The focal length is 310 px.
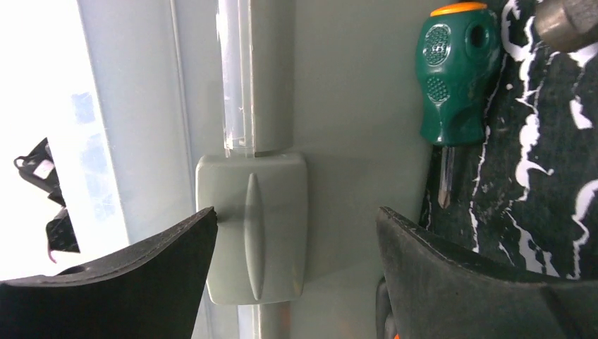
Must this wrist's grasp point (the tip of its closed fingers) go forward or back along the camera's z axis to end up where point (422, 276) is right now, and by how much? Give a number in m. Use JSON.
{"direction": "back", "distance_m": 0.058}

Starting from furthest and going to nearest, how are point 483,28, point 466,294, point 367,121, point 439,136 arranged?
point 367,121
point 439,136
point 483,28
point 466,294

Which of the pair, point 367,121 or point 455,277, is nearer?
point 455,277

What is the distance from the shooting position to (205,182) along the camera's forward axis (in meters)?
0.15

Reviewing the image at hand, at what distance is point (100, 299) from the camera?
61mm

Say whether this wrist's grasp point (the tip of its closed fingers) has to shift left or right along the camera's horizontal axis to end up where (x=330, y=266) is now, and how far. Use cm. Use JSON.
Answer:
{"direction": "right", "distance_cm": 2.2}

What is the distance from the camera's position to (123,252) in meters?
0.09

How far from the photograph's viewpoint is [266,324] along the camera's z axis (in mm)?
192

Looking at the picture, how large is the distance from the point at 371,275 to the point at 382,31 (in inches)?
5.93

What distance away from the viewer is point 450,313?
0.07 meters

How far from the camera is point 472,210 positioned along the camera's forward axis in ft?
0.51

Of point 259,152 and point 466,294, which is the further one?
point 259,152

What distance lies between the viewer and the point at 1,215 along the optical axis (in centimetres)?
73.8

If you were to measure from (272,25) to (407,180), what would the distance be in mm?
118

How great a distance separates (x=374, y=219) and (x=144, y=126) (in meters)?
0.15

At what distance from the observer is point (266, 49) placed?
0.14 meters

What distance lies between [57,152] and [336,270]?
0.593 feet

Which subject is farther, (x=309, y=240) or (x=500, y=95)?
(x=309, y=240)

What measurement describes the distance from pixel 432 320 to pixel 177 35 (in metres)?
0.17

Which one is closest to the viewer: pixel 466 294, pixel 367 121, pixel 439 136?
pixel 466 294

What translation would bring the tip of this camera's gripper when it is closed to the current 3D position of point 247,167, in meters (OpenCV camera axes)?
(-0.025, -0.022, 0.005)

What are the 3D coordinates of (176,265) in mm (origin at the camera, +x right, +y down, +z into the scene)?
(-40, 30, 98)

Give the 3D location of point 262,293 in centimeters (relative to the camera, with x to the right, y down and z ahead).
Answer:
(-2.1, 7.0, 17.7)

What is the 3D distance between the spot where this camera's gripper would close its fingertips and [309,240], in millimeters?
44

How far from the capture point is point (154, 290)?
0.274ft

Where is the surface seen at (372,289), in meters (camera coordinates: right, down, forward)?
(0.051, 0.081, 0.212)
